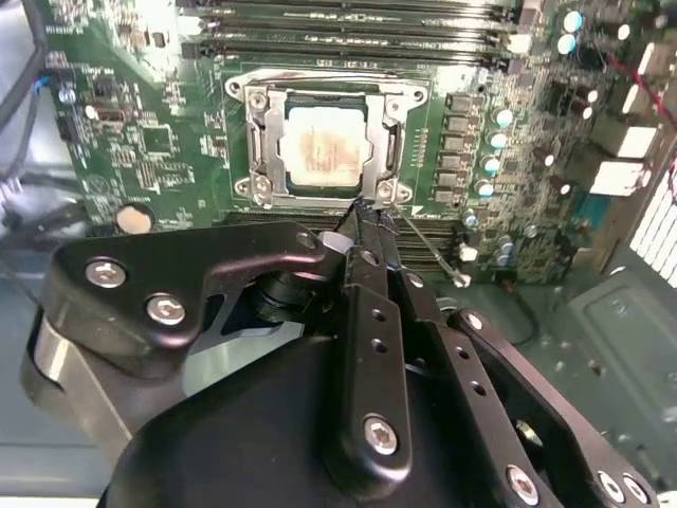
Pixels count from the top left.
- What's the range from the camera to the surface at (119,231)?
- Maybe 26.0 cm.
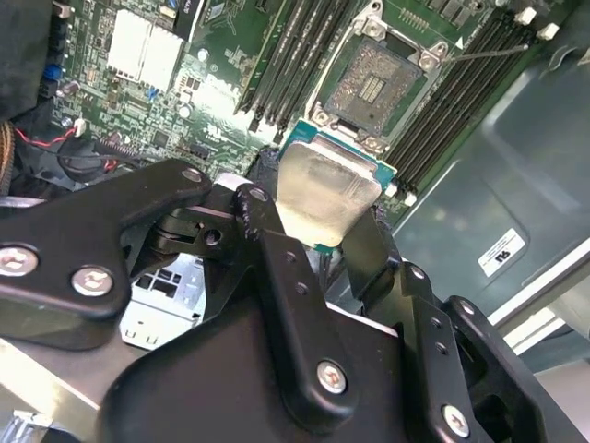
- What's the range from the camera to the surface at (316,187)?
- Maybe 14.4 cm.
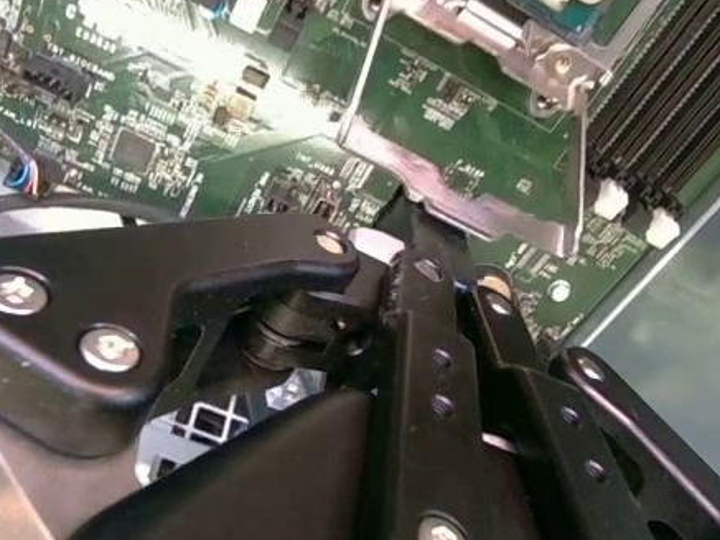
- What's the range from the camera to the surface at (327,162)?
- Maybe 20.2 cm.
